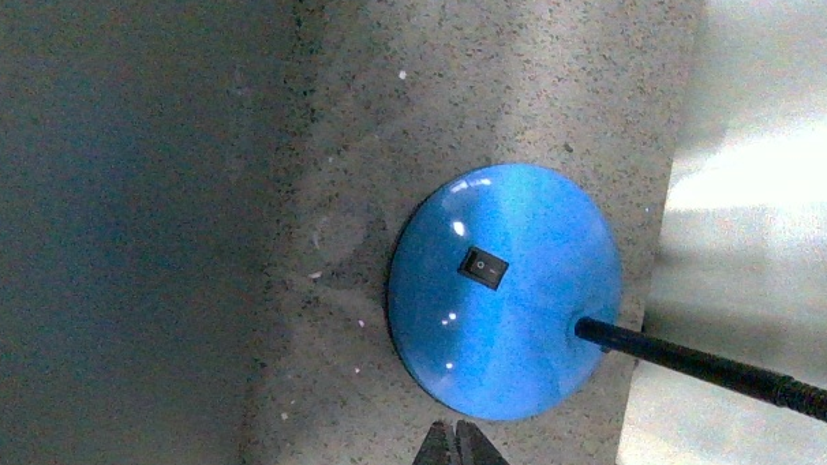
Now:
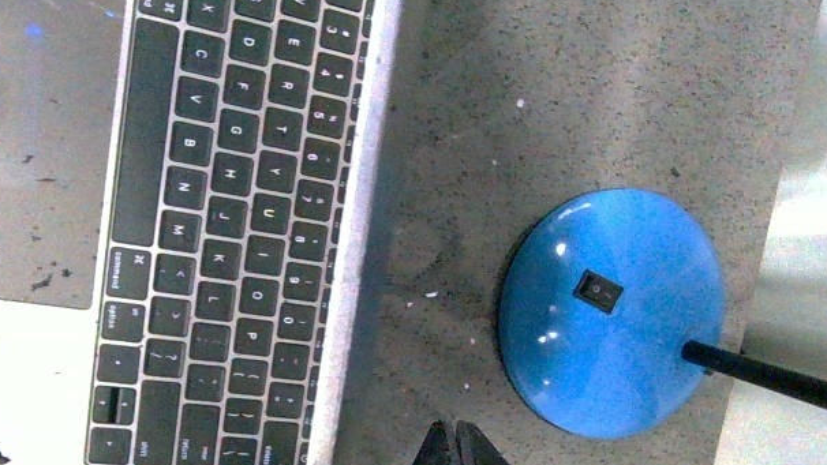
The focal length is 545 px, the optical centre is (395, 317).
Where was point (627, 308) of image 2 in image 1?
[517, 286]
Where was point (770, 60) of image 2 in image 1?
[659, 36]
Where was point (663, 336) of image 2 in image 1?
[557, 313]
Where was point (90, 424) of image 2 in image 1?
out of view
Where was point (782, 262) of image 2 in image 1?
[678, 238]
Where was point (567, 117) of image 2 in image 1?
[453, 90]
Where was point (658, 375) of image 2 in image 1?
[555, 354]
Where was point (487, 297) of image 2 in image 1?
[375, 278]
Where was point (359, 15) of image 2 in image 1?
out of view
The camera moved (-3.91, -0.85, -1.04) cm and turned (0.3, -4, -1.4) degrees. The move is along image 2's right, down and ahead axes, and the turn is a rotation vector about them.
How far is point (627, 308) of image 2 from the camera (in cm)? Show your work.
Same point in image 1: (517, 286)
Lens distortion: small
With the camera's turn undone = (517, 286) rotated by (-0.3, 4, 1.4) degrees = (558, 292)
Parallax in x = 558 - 627 = -69 px
Pixels from centre = 558 - 395 = 163 px
Depth = (focal length * move right - pixels from centre * move ahead) / parallax = (545 * (-3.91) - 163 * (-1.04)) / (-69) = (-2130.95 - (-169.52)) / (-69) = -1961.43 / (-69) = 28.4 cm
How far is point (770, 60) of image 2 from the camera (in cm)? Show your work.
Same point in image 1: (659, 36)
Lens distortion: small
With the camera's turn undone = (659, 36) rotated by (-0.3, 4, 1.4) degrees = (714, 36)
Parallax in x = 714 - 770 = -56 px
Pixels from centre = 714 - 395 = 319 px
Depth = (focal length * move right - pixels from centre * move ahead) / parallax = (545 * (-3.91) - 319 * (-1.04)) / (-56) = (-2130.95 - (-331.76)) / (-56) = -1799.19 / (-56) = 32.1 cm
